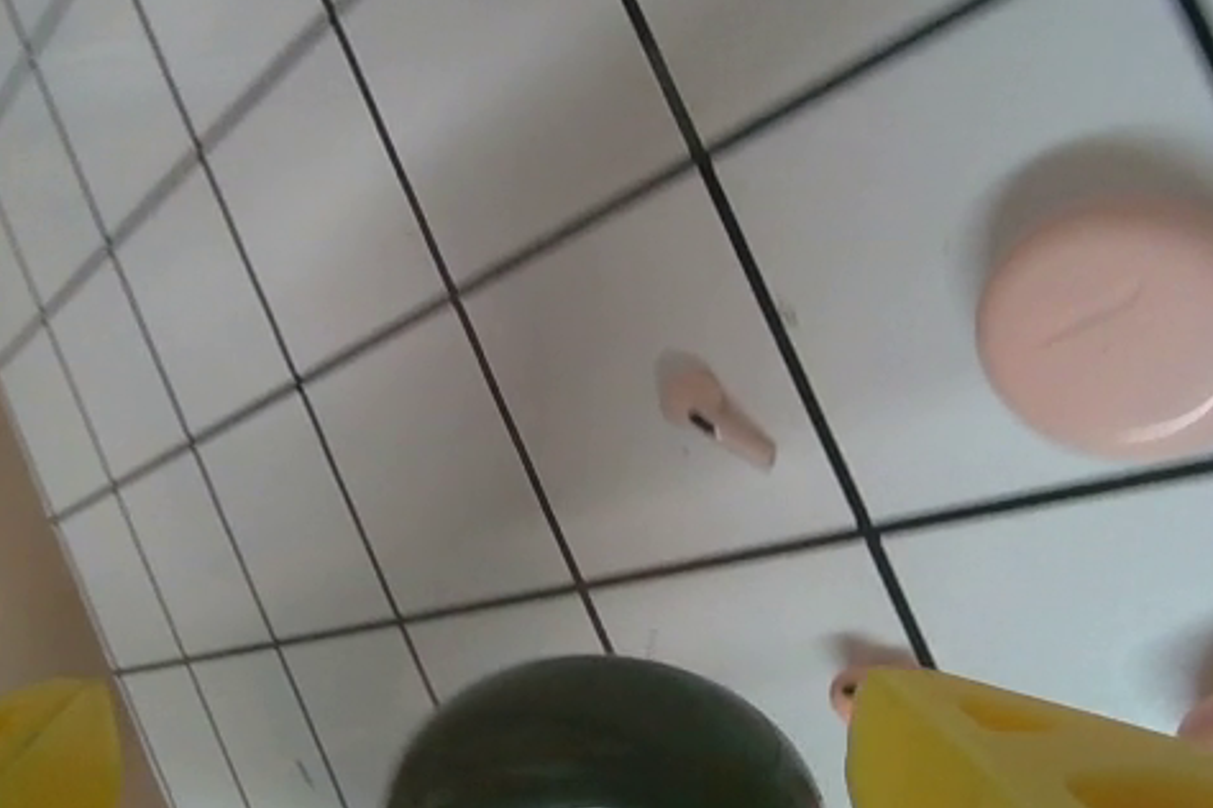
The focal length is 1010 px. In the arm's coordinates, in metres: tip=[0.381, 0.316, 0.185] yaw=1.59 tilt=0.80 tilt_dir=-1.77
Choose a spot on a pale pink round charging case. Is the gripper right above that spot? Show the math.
Pale pink round charging case: at (1127, 323)
Spot straight below the gripper: (554, 676)
Error right in the picture ≈ 0.015 m
Error up in the picture ≈ 0.010 m
Picture right, in the arm's axes = (cos(yaw), sin(yaw)) = (cos(1.59), sin(1.59)) = (-0.019, 1.000)
Picture up, in the arm's axes = (-sin(yaw), cos(yaw)) = (-1.000, -0.019)
Move = error right * picture right + error up * picture up = 0.015 * (-0.019, 1.000) + 0.010 * (-1.000, -0.019) = (-0.010, 0.015) m
New position = tip + move = (0.381, 0.316) + (-0.010, 0.015) = (0.371, 0.331) m
Distance to move = sqrt((-0.010)^2 + 0.015^2) = 0.018 m
Lined up (within 0.02 m)? 0.018 < 0.02, so yes
